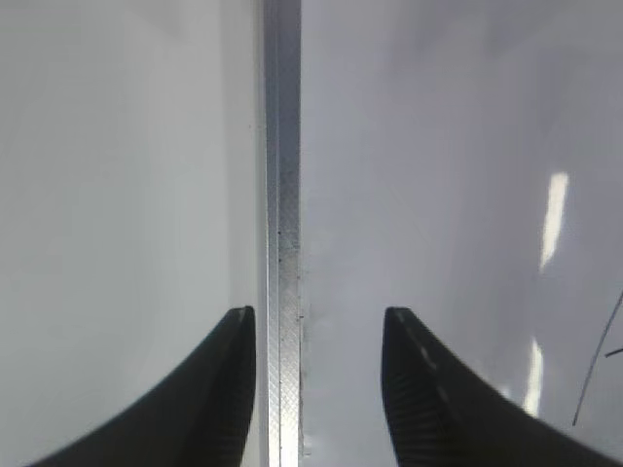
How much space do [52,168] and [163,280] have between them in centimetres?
7.0

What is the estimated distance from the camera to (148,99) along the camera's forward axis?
0.216 metres

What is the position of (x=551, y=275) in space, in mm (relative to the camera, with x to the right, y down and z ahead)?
(143, 35, 288)

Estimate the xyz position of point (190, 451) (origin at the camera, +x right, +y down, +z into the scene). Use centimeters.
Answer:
(-1.6, 3.1, 6.4)

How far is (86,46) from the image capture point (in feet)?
0.676

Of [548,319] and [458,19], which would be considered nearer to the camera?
[458,19]

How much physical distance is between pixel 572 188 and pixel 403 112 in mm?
115

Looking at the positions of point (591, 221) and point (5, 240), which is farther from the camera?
point (591, 221)

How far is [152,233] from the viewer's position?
228 mm

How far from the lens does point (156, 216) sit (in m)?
0.227

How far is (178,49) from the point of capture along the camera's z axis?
0.215m

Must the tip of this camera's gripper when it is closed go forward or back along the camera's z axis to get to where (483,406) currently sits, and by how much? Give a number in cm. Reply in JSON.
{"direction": "back", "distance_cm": 4.6}

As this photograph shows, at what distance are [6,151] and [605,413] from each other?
0.380m

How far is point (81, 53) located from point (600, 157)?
0.277 meters

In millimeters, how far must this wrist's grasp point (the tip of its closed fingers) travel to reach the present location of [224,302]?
132

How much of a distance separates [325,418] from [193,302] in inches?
4.00

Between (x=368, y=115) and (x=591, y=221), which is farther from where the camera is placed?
(x=591, y=221)

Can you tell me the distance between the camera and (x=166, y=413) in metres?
0.074

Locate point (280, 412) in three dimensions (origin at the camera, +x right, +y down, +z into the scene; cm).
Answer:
(-1.7, 10.6, 26.2)

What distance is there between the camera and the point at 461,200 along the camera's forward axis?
0.263m

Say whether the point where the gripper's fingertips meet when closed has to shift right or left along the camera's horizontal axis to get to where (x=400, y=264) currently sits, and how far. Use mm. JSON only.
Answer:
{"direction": "right", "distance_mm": 46}

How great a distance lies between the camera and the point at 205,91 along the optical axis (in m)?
0.221

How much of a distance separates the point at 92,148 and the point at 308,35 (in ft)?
0.363

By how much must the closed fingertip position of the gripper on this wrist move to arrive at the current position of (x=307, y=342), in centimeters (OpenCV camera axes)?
(-0.5, 3.6, 13.7)

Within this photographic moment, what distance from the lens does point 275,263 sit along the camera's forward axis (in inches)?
9.63
